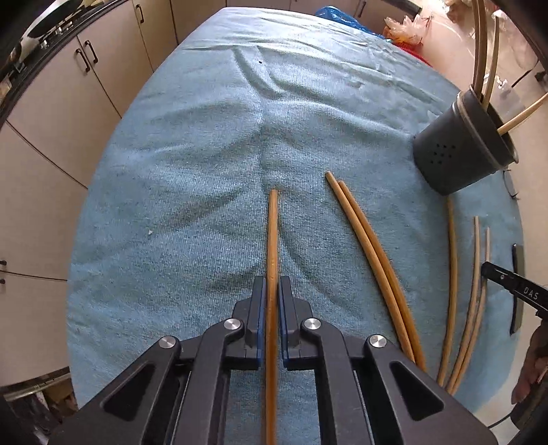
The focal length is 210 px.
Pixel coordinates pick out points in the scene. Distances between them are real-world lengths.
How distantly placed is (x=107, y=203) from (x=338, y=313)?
0.186 m

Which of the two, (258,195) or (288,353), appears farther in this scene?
(258,195)

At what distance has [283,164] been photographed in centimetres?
14.8

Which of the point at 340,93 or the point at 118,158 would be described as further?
the point at 340,93

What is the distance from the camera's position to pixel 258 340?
0.240ft

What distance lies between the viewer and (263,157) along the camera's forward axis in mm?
148

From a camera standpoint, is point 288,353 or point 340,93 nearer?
point 288,353

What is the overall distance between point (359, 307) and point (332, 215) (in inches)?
2.66

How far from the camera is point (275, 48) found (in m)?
0.193

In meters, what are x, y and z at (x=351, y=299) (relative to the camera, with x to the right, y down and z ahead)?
(0.054, 0.048, 0.131)

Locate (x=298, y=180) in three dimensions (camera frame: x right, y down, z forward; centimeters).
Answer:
(1.8, -3.4, 14.6)

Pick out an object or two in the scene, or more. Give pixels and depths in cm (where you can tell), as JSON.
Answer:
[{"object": "blue towel", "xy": [192, 191], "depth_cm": 13.4}, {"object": "dark holder", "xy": [462, 150]}, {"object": "single brown chopstick", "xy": [273, 236], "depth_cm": 13.3}]

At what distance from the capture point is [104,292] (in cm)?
10.8

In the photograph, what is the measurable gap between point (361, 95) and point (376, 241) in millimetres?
166

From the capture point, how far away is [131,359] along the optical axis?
99 millimetres

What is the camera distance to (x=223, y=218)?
13.4cm

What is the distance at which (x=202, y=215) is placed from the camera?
0.133 metres

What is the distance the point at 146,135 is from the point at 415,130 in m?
0.278
